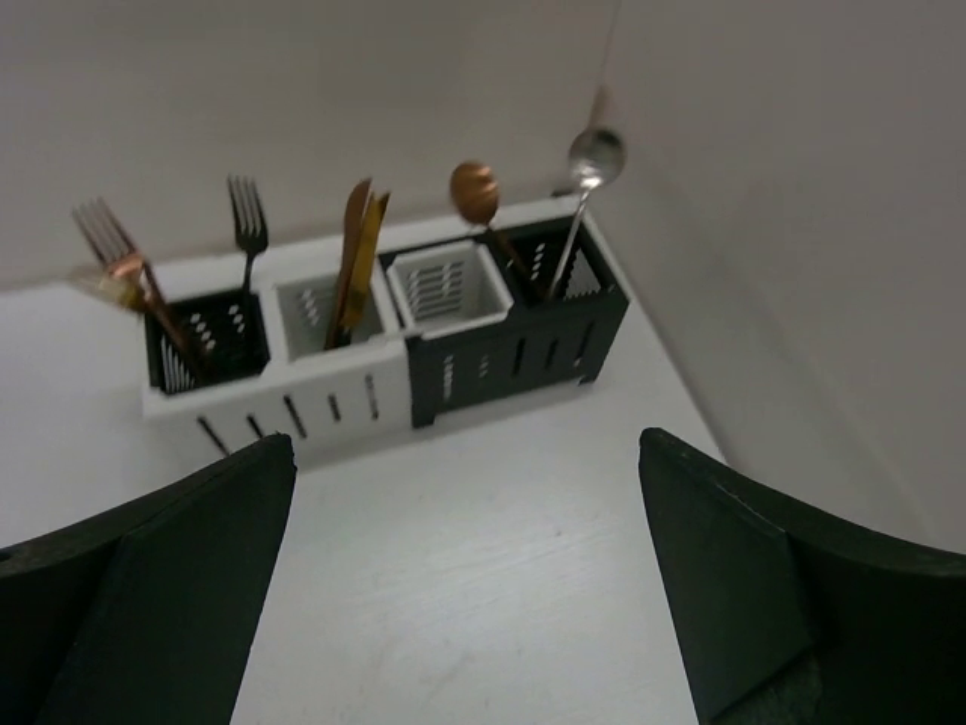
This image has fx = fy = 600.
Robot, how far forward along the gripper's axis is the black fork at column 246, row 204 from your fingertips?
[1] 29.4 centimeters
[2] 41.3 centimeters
[1]
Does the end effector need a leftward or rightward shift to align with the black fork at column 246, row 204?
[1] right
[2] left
[2]
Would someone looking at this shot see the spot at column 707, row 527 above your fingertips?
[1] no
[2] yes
[1]
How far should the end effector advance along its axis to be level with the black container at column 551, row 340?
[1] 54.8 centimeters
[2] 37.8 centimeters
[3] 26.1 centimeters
[3]
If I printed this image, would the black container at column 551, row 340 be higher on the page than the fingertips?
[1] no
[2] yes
[2]
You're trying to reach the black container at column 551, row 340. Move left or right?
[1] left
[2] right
[2]
